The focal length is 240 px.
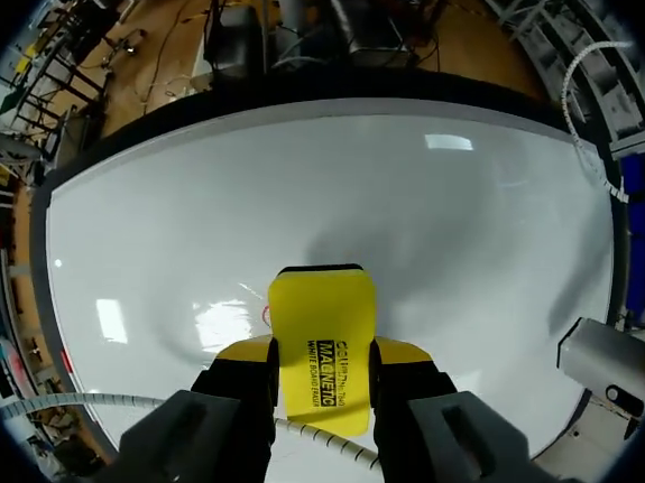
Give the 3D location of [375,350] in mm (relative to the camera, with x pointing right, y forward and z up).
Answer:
(22, 90, -46)

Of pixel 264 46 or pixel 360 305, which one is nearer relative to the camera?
pixel 360 305

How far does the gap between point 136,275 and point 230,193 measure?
0.118 metres

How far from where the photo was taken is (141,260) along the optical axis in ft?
0.526

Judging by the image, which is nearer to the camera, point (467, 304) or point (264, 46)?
point (467, 304)

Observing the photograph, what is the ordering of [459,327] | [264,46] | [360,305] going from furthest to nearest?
[264,46] > [459,327] > [360,305]

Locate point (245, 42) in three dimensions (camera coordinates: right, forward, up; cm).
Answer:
(-27.6, 57.9, 70.3)

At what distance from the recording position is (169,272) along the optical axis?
160 mm

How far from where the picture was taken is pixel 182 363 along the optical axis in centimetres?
15.9

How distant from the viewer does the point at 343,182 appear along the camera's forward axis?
160 millimetres

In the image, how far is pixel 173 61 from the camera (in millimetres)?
933

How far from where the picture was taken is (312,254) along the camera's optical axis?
15.9cm

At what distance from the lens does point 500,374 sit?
0.157 metres

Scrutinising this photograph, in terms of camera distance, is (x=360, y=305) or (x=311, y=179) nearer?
(x=360, y=305)

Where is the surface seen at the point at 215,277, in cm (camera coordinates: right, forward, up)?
(-7.8, 16.0, -2.6)

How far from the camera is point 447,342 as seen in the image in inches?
6.22

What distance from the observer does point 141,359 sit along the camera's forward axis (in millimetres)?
160

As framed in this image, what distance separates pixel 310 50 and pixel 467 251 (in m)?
0.905

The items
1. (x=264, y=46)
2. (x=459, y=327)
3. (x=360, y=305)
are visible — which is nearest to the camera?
(x=360, y=305)

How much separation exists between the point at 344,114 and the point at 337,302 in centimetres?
13.7

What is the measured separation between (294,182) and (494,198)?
16.4 cm

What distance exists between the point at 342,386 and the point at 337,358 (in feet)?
0.052

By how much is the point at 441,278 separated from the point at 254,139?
174 mm
